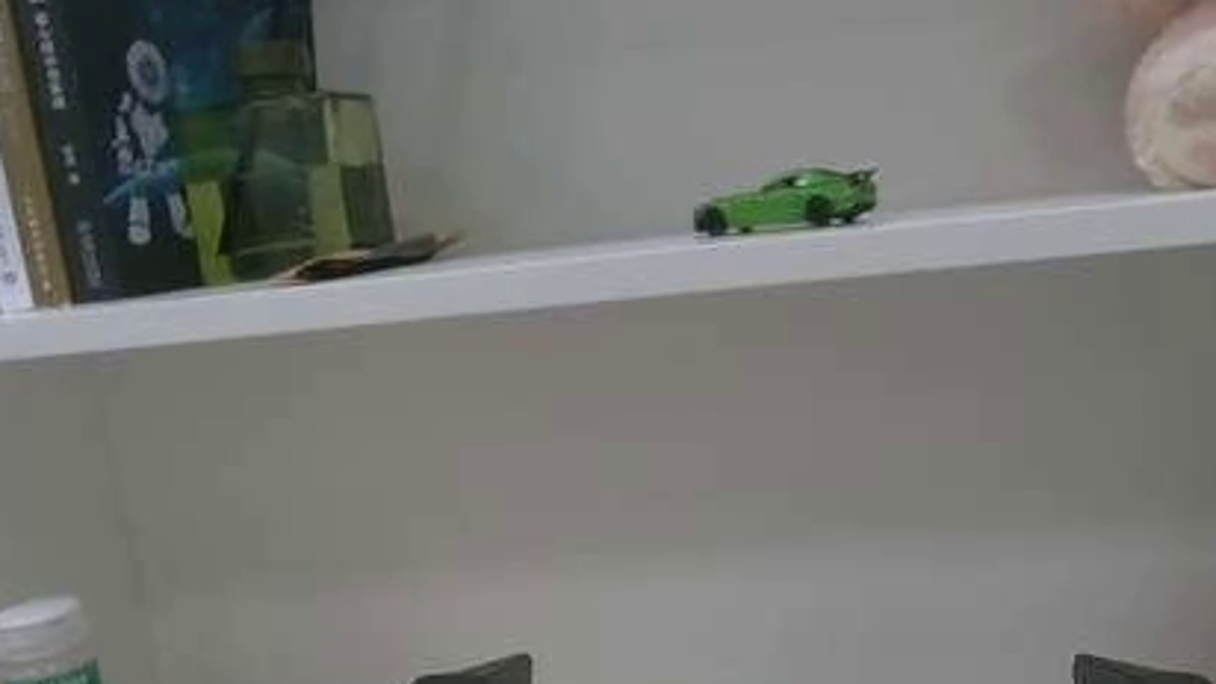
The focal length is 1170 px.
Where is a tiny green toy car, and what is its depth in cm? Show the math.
Location: (810, 196)
Opposite edges: (699, 210), (875, 191)
Size in the image = √((875 − 699)² + (210 − 191)²) = 177 px
Physical size ≈ 7.7 cm
Depth = focal length × physical size / size in the image = 1170 × 7.7 / 177 = 50.9 cm
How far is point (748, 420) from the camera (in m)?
0.710
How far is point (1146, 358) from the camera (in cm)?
67.5
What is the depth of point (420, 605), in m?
0.760
